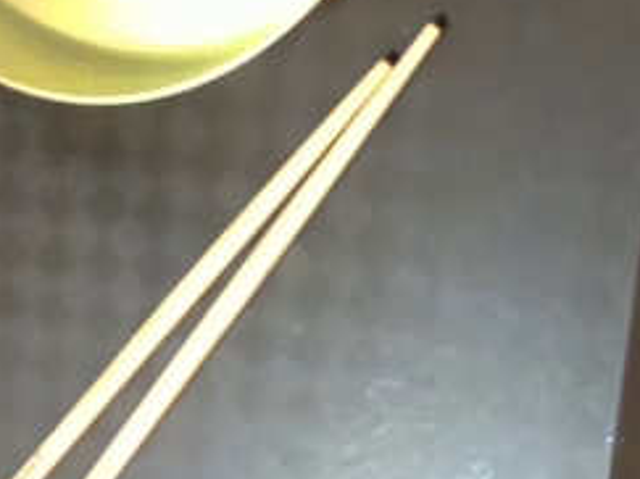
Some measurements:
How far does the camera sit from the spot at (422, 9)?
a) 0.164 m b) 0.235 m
b)
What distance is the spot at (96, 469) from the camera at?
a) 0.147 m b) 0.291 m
b)
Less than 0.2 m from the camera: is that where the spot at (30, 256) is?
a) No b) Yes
a)
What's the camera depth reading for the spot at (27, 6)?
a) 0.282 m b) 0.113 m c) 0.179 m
a)
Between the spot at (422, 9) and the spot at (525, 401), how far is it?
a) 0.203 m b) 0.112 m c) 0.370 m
b)
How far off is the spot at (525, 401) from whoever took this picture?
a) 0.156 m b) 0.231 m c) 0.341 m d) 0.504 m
b)
